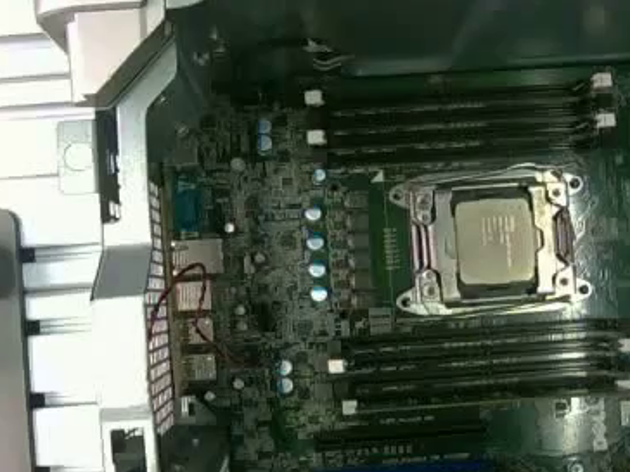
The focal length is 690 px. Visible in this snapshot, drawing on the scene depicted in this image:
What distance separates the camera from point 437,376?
0.353m

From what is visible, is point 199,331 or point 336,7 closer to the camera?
point 336,7

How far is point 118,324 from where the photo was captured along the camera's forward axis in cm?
20.3

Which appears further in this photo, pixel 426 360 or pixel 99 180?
pixel 426 360

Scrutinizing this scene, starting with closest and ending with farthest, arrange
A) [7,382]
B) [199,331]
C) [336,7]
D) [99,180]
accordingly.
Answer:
[99,180] < [336,7] < [199,331] < [7,382]

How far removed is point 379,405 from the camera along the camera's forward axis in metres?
0.351

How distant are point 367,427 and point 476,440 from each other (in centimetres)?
5.7

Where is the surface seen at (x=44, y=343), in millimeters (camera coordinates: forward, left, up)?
(369, 147, -59)

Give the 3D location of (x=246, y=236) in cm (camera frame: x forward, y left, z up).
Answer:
(35.8, 3.6, 0.0)

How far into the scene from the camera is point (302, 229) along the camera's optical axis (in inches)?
14.12

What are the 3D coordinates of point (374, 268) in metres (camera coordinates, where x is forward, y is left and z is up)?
(0.358, -0.031, -0.017)

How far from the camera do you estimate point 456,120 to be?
14.33 inches

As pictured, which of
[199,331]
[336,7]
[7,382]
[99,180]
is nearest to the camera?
[99,180]

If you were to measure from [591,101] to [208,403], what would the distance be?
0.251 metres

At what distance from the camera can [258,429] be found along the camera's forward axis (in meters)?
0.349

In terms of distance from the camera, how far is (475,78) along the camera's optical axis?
1.202 feet

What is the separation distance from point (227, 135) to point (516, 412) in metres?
0.209

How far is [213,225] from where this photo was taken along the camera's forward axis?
0.356m

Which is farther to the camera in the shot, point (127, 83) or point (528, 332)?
point (528, 332)

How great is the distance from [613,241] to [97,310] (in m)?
0.274

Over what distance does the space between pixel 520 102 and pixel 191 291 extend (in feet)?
0.645

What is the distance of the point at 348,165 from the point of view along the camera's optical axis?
0.361 meters

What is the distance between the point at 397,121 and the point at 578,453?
0.198 meters
